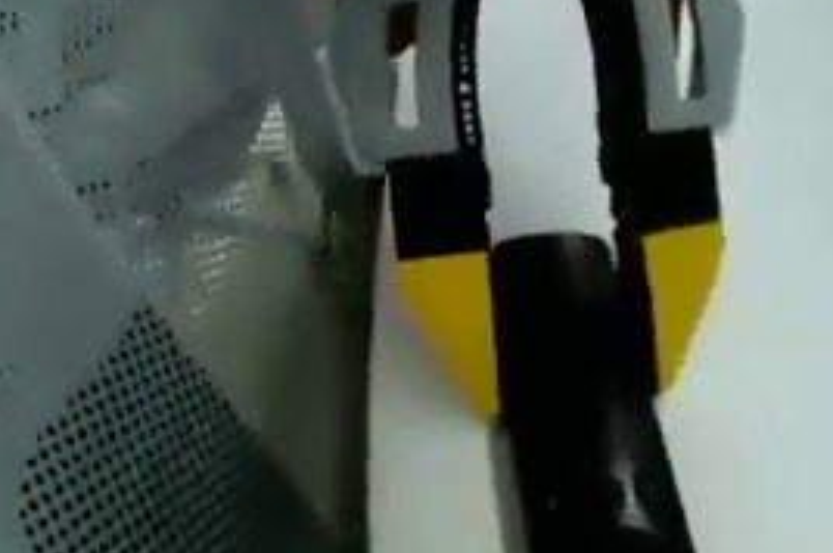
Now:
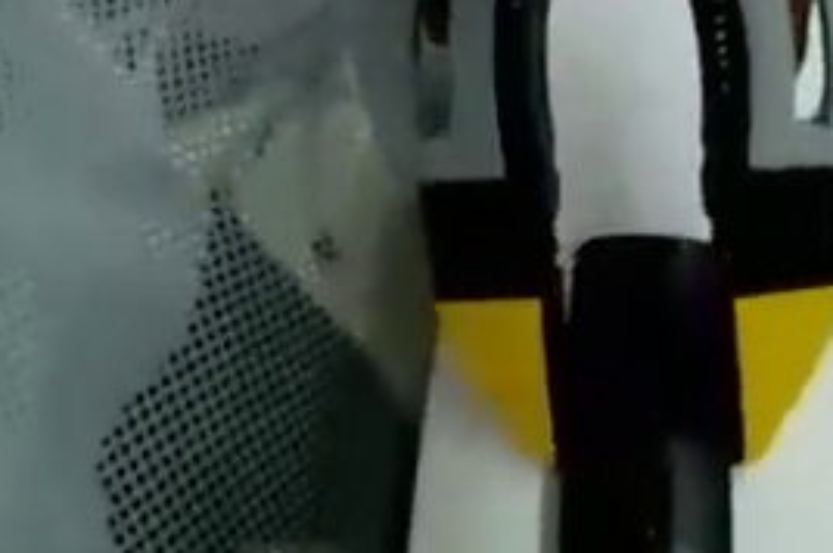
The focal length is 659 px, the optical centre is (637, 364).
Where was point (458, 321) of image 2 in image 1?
[419, 277]
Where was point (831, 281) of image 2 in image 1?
[714, 219]
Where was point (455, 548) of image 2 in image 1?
[417, 519]
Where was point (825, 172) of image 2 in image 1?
[704, 132]
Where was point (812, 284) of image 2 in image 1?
[700, 221]
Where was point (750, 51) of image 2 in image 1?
[643, 43]
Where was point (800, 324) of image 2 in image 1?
[696, 251]
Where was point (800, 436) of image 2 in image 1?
[705, 379]
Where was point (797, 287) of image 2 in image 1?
[688, 225]
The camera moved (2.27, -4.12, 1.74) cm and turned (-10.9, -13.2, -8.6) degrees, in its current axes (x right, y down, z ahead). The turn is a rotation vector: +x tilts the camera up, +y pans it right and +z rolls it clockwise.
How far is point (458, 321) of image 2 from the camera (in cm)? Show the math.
Same point in image 1: (419, 277)
Lens distortion: too large to triangulate
Depth ~ 11.6 cm
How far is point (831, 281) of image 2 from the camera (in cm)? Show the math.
Same point in image 1: (714, 219)
Lens distortion: small
With the camera's turn undone = (714, 219) rotated by (10.9, 13.2, 8.6) degrees = (920, 94)
Shift in y = 94 - 281 = -187 px
Pixels from centre = 94 - 364 = -270 px
Depth = (focal length * move down - pixels from centre * move ahead) / shift = (659 * (-4.12) - (-270) * 1.74) / (-187) = (-2715.08 - (-469.8)) / (-187) = -2245.28 / (-187) = 12.0 cm
